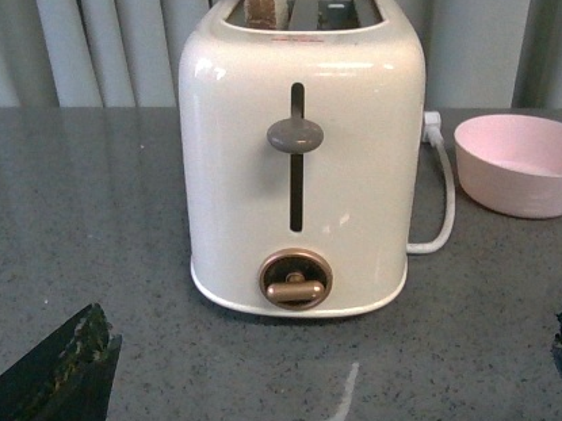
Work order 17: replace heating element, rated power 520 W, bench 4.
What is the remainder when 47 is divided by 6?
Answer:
The remainder is 5, since 6 times 7 is 42.
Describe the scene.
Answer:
A glossy white appliance with a grey lever and a bronze-coloured knob stands on a speckled grey surface. A pink bowl sits to its right near a white cord, and pale vertical panels or curtains are behind. Dark gripper parts show at the lower edges.
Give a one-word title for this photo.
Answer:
Toaster
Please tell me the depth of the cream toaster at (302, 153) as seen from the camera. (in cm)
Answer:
24.8
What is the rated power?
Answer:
520 W
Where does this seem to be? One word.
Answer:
Countertop
